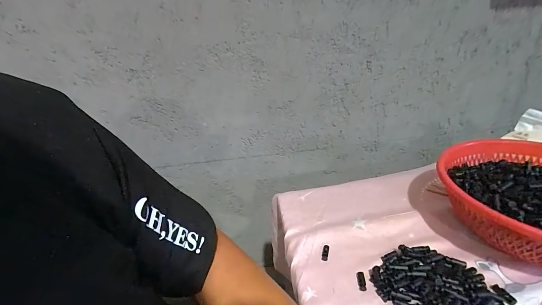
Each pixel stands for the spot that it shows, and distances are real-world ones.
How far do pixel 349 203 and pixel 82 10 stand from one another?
28.19 inches

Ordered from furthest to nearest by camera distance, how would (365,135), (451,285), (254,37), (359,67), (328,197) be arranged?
(365,135), (359,67), (254,37), (328,197), (451,285)

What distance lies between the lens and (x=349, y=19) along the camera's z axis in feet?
2.200

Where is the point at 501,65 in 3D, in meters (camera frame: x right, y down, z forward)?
(0.654, -0.247, 0.743)

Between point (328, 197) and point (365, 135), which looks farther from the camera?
point (365, 135)

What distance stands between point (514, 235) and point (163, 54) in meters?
0.745

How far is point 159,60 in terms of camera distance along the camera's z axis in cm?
66.0

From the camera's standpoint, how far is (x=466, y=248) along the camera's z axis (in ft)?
1.289

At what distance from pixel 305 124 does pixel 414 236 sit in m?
0.431

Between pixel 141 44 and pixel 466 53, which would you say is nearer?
pixel 141 44

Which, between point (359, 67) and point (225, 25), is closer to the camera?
point (225, 25)

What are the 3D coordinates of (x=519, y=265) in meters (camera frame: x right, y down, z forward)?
(0.337, 0.153, 0.354)

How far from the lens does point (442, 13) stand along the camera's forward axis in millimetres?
657

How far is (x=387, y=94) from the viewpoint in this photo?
752 millimetres

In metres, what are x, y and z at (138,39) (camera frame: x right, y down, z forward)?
(-0.321, -0.273, 0.632)

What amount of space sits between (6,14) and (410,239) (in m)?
0.943

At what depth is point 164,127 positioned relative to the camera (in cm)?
74.7

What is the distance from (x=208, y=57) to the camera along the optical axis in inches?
25.96

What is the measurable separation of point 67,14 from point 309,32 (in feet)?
1.890

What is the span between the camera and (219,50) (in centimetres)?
65.9

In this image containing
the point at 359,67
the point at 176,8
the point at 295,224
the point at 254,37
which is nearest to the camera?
the point at 295,224

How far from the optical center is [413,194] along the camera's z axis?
511 mm

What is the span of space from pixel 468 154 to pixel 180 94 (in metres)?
0.666
